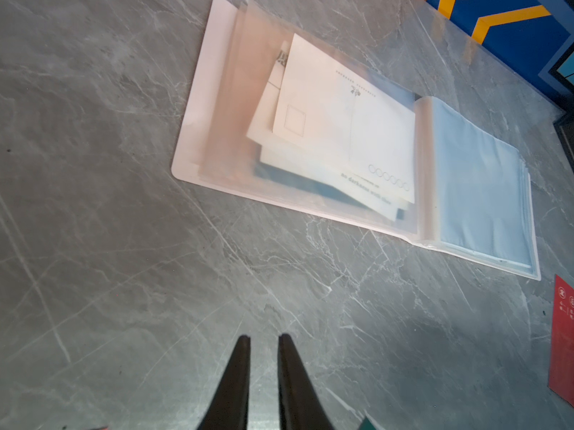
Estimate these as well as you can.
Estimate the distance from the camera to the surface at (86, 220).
12.8 centimetres, roughly.

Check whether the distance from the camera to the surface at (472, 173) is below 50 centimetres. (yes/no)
Yes.

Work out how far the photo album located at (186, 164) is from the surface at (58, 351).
That's roughly 11.7 centimetres.

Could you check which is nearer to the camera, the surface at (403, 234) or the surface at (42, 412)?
The surface at (42, 412), it seems.

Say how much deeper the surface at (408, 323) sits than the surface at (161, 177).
8.1 centimetres, approximately.

